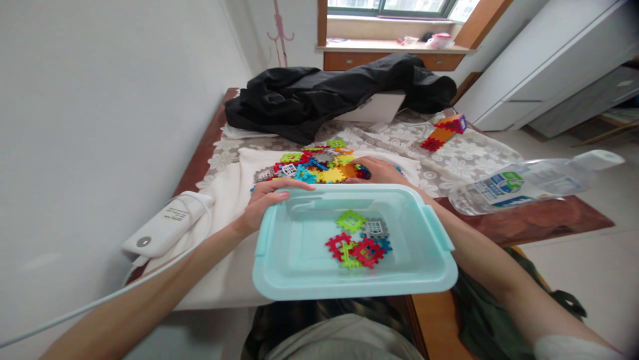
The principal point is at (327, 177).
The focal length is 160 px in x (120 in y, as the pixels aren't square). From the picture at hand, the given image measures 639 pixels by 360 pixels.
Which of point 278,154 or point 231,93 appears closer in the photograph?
point 278,154

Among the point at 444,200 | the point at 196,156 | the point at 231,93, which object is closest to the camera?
the point at 444,200

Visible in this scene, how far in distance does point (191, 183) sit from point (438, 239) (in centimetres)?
52.5

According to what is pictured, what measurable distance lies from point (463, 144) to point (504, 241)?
0.40 metres

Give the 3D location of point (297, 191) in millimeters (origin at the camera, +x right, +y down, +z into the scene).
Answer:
(-50, 31, 261)

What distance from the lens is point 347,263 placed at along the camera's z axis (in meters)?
0.28

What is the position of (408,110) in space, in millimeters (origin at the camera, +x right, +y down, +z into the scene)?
(334, -363, 654)

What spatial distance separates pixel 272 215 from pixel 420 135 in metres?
0.60

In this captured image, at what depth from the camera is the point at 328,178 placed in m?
0.36

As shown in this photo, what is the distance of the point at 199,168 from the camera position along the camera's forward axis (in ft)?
1.39

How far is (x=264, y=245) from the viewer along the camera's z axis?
0.648ft

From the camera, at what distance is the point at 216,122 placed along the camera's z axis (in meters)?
0.56

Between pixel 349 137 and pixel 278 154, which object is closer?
pixel 278 154

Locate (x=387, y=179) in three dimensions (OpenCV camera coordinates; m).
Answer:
(0.127, 0.005, 0.333)

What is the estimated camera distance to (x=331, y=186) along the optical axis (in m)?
0.26

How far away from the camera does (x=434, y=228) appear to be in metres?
0.22

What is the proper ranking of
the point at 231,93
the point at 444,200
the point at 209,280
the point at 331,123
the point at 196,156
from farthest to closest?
the point at 231,93
the point at 331,123
the point at 196,156
the point at 444,200
the point at 209,280

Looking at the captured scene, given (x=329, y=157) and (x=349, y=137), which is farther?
(x=349, y=137)

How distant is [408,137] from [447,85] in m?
0.24

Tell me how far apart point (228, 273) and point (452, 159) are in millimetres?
666

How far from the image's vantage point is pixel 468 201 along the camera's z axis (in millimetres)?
353

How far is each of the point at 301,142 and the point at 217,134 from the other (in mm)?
309

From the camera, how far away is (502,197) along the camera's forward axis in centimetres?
28.1
